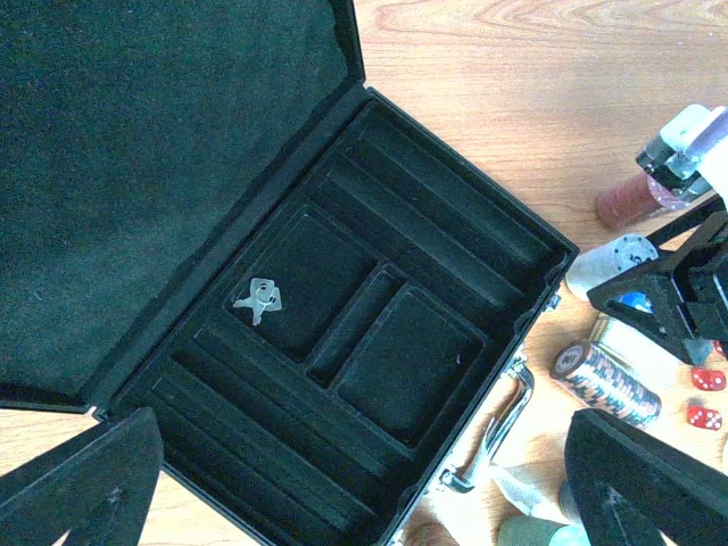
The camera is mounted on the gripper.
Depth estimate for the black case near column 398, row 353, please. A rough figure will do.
About 33 cm.

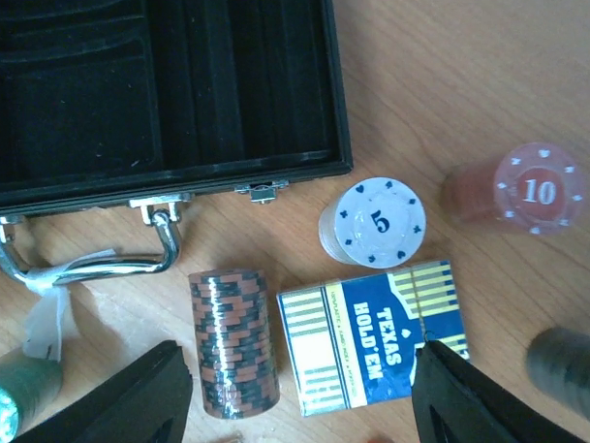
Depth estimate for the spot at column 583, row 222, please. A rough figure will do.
About 21 cm.

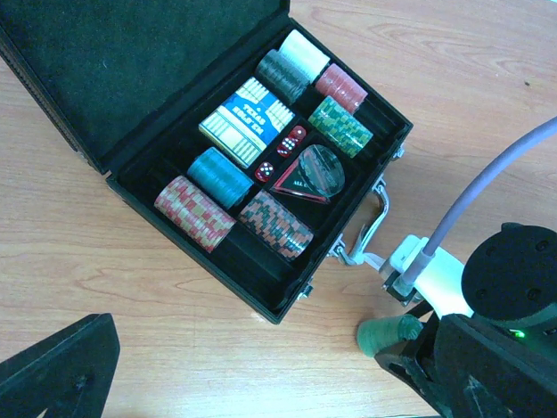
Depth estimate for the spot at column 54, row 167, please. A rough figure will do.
About 33 cm.

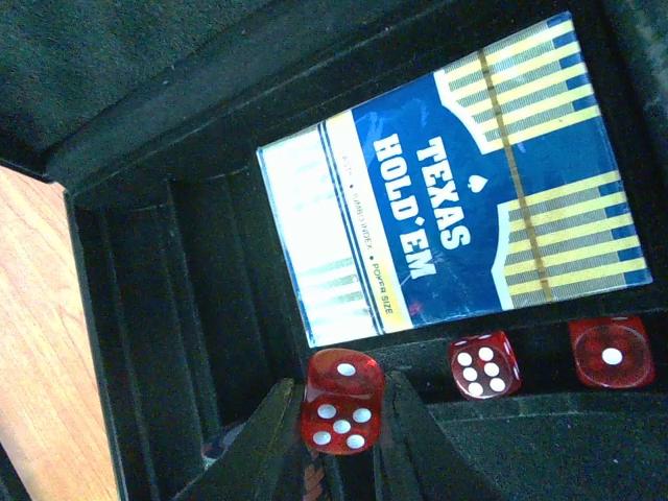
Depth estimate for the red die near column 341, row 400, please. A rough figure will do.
About 8 cm.

